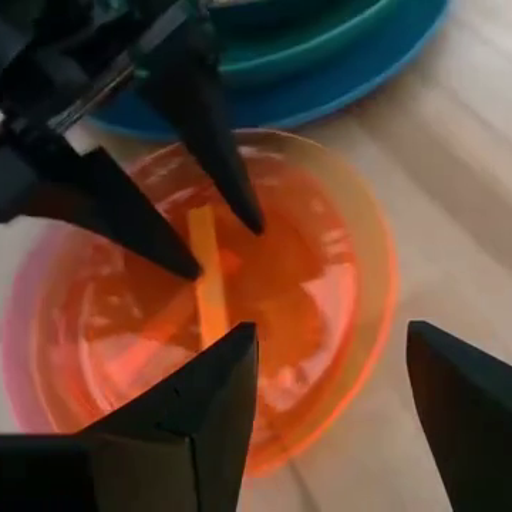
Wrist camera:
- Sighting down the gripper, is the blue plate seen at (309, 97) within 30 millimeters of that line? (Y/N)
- N.
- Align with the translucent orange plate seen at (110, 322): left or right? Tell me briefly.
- Easy: left.
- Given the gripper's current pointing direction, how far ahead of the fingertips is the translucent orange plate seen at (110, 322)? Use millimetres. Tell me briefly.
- 89 millimeters along the approach axis.
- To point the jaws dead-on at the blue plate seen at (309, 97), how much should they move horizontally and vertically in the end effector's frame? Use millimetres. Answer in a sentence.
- The sideways and vertical offset from the gripper's axis to the blue plate seen at (309, 97) is 4 millimeters to the left and 50 millimeters up.
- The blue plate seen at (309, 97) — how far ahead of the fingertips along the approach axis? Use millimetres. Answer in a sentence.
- The blue plate seen at (309, 97) is 148 millimeters ahead.
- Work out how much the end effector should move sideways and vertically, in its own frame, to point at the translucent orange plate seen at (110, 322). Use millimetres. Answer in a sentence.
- To line the gripper up with the translucent orange plate seen at (110, 322) in its own frame, it should move 95 millimeters to the left and 45 millimeters down.
